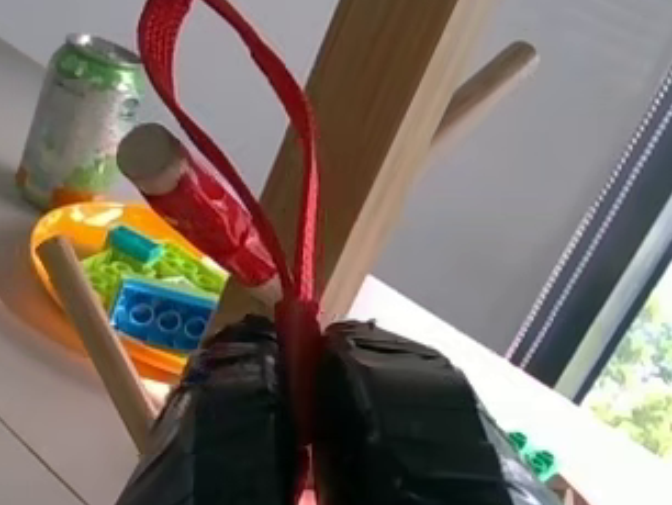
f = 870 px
From this vantage point, how far off is pixel (446, 400)? around 7.7 cm
How far into the scene is pixel (205, 383), counting from the camera? around 7.7 cm
Need depth of pixel (119, 110) from the camera. around 55.0 cm
Pixel (80, 167) or pixel (534, 286), farther from camera? pixel (534, 286)
Camera-to-pixel (383, 358) range? around 8.4 cm
